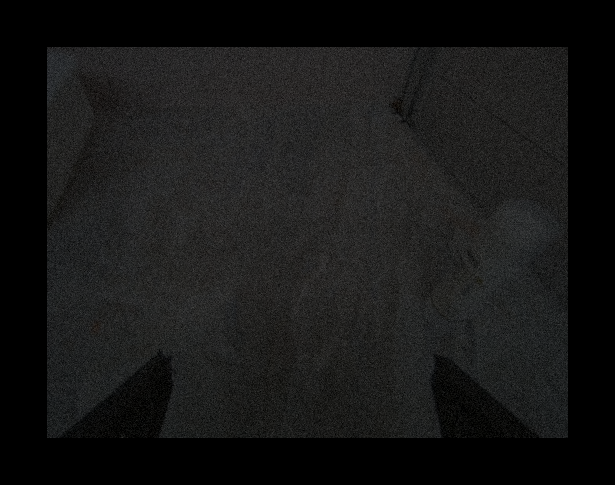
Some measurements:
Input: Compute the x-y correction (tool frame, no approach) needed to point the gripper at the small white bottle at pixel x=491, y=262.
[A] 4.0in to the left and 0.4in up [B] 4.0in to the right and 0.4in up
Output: B
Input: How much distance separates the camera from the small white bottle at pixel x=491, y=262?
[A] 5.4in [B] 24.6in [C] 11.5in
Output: A
